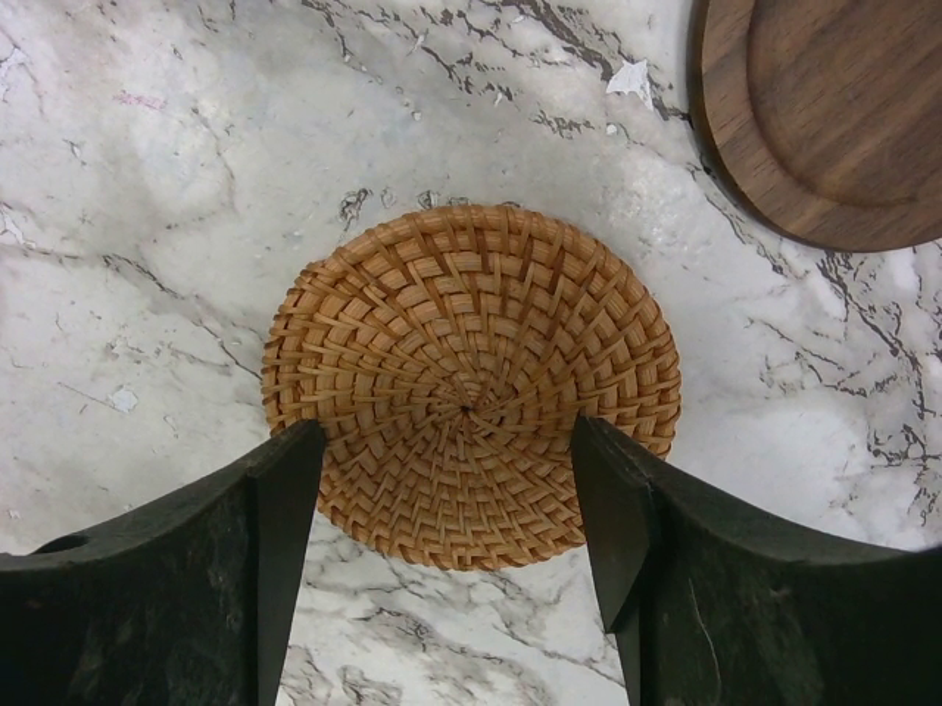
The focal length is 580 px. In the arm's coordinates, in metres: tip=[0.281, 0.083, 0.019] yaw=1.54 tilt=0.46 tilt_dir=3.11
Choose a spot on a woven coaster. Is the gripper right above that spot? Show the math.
Woven coaster: at (446, 346)
Spot straight below the gripper: (447, 426)
Error right in the picture ≈ 0.000 m
Error up in the picture ≈ 0.023 m
Picture right, in the arm's axes = (cos(yaw), sin(yaw)) = (cos(1.54), sin(1.54)) = (0.031, 1.000)
Picture up, in the arm's axes = (-sin(yaw), cos(yaw)) = (-1.000, 0.031)
Move = error right × picture right + error up × picture up = 0.000 × (0.031, 1.000) + 0.023 × (-1.000, 0.031) = (-0.023, 0.001) m
Goal = tip + move = (0.281, 0.083) + (-0.023, 0.001) = (0.258, 0.084) m
Distance to move = √((-0.023)² + 0.001²) = 0.023 m
Lined up (within 0.02 m)? 0.023 ≥ 0.02, so no
